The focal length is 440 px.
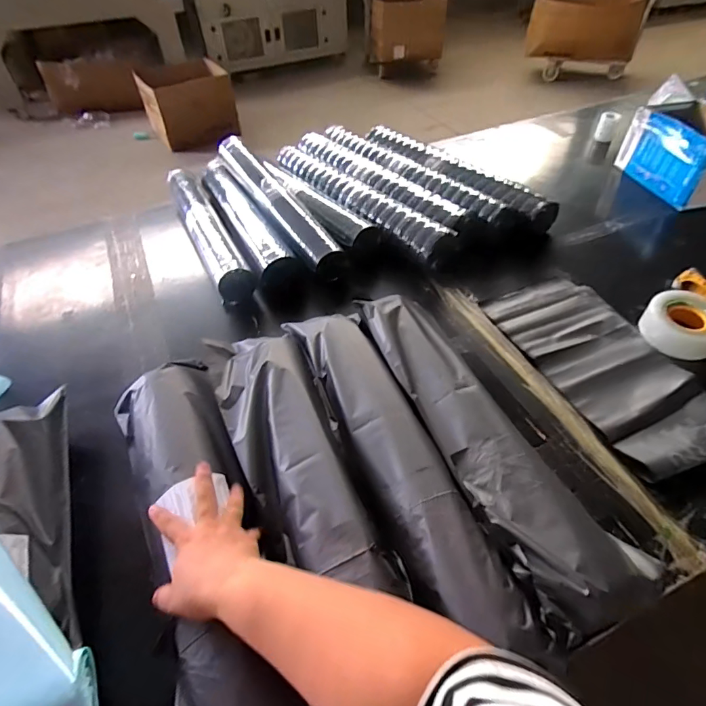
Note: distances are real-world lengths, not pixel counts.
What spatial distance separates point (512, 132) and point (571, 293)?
2.705 feet

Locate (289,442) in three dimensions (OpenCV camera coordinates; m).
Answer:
(-0.081, 0.113, 0.558)

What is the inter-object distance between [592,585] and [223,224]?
0.888 m

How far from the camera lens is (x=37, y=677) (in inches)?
12.50

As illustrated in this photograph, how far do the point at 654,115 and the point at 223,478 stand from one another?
1.326m

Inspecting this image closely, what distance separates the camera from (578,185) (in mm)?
1273

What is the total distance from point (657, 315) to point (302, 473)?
0.695m

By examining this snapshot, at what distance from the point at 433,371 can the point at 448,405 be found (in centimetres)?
5.9

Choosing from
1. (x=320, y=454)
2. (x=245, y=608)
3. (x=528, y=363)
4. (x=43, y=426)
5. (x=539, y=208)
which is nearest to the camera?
(x=245, y=608)

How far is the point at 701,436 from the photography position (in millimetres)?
640

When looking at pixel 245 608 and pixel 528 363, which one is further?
pixel 528 363

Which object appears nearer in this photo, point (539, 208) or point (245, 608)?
point (245, 608)

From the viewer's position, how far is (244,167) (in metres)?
1.025

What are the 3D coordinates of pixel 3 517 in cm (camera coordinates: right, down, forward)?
(-40.1, 18.9, 50.4)

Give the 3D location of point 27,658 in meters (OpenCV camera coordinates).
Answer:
(-0.241, 0.226, 0.324)

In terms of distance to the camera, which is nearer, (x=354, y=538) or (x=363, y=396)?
(x=354, y=538)

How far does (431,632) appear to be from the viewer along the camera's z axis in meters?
0.329

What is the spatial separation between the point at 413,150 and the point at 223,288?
66.9 cm

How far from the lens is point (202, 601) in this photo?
15.34 inches

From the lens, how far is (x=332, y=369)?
0.644 m

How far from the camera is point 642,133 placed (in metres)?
1.150

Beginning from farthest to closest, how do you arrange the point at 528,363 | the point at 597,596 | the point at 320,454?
the point at 528,363
the point at 320,454
the point at 597,596

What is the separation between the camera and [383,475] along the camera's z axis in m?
0.527
